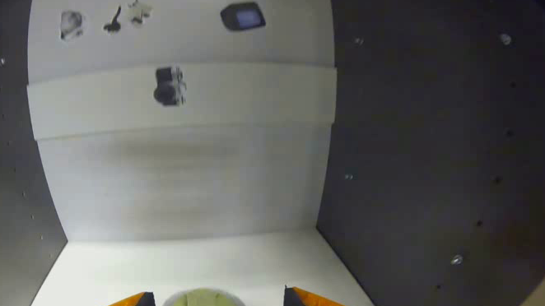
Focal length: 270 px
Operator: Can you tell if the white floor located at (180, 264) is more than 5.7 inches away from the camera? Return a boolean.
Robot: True
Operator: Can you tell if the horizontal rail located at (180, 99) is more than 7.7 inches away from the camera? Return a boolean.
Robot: True
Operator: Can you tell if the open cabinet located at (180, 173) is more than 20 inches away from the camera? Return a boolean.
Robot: False
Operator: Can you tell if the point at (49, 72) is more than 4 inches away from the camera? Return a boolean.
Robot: True
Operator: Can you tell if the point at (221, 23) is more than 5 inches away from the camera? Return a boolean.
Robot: True
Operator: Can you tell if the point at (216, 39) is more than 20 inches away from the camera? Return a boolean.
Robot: False
